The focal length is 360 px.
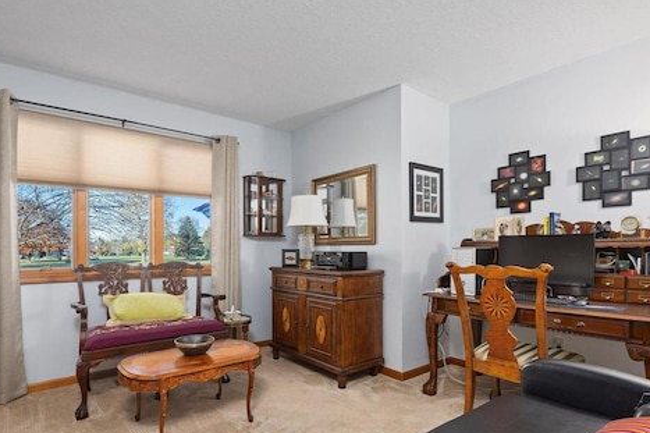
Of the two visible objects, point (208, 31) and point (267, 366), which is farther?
point (267, 366)

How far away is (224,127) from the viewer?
4.06 meters

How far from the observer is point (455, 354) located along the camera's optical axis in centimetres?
358

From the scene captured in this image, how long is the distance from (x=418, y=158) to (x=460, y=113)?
2.41ft

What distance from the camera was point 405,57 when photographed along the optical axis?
116 inches

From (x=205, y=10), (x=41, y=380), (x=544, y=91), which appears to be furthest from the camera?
(x=544, y=91)

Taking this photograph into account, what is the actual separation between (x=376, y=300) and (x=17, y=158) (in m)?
3.23

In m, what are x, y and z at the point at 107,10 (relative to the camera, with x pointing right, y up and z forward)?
(-1.33, 1.24, 2.22)

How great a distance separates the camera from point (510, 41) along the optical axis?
279 cm

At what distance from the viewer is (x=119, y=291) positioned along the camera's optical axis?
9.99 ft

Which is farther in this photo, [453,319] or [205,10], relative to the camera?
[453,319]

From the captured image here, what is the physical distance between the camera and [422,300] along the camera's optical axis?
11.3 feet

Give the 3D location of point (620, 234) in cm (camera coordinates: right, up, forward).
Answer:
(205, -14, 273)

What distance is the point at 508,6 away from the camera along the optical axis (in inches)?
94.2

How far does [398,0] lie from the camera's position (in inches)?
90.2

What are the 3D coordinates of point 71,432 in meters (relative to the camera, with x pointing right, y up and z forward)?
(-1.60, -1.36, 2.06)

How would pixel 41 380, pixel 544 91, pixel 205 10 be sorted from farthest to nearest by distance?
pixel 544 91 → pixel 41 380 → pixel 205 10

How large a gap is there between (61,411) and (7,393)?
0.51 meters

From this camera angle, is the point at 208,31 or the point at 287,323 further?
the point at 287,323

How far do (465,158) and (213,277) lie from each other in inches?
109

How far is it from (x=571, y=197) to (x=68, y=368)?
172 inches

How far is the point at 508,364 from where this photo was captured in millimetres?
2231

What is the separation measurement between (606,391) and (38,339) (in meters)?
3.70
